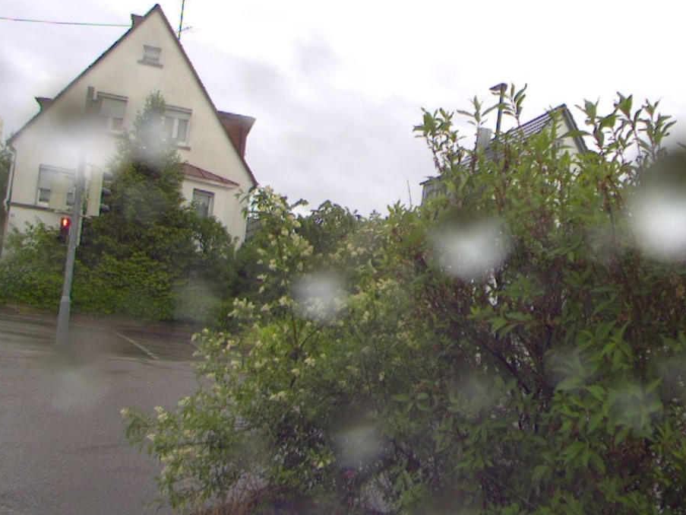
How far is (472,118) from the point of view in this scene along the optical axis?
2551mm

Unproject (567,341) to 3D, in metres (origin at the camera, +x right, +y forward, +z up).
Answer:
(0.68, 2.22, -0.24)

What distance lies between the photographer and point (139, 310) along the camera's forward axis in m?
24.8

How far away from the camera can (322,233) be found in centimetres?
3956

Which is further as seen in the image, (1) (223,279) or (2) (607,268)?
(1) (223,279)

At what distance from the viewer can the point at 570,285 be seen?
7.43 feet

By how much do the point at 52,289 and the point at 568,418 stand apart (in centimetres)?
2393

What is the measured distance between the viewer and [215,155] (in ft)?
94.1

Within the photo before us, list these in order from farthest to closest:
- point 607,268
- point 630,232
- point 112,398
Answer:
point 112,398
point 630,232
point 607,268

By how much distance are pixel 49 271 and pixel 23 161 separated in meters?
4.90

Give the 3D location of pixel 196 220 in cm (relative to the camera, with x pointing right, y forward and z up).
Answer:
(-492, 2582, 115)

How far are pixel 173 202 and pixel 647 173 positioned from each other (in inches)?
969

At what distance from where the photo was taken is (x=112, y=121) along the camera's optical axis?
2795 centimetres

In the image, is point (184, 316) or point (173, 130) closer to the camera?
point (184, 316)

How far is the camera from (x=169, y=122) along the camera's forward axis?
85.9ft

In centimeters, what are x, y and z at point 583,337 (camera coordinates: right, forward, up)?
(69, 209, -22)

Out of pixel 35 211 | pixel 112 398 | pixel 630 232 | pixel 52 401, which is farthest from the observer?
pixel 35 211

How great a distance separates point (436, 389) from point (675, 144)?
1.14 meters

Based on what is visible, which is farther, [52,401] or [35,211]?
[35,211]

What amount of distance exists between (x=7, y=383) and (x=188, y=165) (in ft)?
61.3

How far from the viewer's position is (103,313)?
80.5 feet

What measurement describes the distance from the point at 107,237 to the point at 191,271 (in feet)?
13.6

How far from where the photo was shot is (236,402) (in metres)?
8.82
